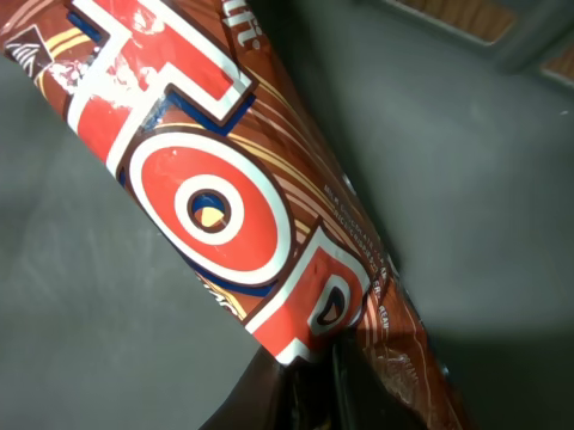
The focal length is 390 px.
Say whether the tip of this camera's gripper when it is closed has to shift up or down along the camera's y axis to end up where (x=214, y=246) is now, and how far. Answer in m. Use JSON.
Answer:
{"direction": "up", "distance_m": 0.028}

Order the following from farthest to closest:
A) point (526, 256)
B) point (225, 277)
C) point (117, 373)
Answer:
1. point (117, 373)
2. point (526, 256)
3. point (225, 277)

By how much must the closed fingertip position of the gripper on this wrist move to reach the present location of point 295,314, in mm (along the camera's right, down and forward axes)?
(-4, -15, -22)

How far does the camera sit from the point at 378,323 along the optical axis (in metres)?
0.083

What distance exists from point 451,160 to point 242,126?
5.4cm

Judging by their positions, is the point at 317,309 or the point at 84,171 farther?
the point at 84,171

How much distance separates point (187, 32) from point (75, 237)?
0.073m

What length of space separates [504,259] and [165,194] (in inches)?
3.21

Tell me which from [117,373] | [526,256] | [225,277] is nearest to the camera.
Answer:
[225,277]

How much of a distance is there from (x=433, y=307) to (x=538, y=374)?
0.031 meters

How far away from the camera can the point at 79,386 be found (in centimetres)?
11.6

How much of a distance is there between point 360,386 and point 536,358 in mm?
59

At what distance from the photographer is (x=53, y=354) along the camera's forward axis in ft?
0.383

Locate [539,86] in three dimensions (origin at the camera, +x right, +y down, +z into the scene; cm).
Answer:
(5.7, -2.9, 8.3)

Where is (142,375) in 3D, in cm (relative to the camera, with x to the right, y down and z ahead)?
(-4.1, 4.6, 11.3)

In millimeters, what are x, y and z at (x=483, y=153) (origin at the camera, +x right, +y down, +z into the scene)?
(48, -15, 92)

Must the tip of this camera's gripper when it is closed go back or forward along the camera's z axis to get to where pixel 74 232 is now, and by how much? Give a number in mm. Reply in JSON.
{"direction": "forward", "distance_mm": 19}

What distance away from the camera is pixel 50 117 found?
0.112m

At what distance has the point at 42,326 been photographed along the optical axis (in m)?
0.117

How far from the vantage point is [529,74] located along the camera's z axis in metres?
0.081

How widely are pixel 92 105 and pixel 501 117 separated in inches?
3.43

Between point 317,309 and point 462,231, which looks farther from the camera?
point 462,231

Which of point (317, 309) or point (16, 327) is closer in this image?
point (317, 309)

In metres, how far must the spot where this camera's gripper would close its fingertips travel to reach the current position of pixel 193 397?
0.040

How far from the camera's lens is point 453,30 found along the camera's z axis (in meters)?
0.080

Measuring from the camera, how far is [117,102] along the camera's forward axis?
69mm

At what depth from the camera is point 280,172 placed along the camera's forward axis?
7.2cm
